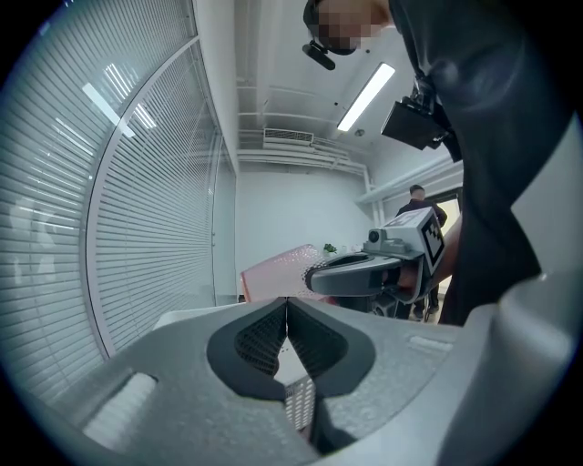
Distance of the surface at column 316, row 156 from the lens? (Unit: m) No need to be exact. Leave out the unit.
2.57
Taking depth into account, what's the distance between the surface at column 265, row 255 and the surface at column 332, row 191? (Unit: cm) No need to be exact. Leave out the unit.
213
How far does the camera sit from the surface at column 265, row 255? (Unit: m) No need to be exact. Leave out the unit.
2.64
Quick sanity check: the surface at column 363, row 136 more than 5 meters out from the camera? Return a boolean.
False
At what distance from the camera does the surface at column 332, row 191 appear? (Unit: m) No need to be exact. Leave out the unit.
3.14
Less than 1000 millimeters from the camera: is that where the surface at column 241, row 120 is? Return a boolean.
False
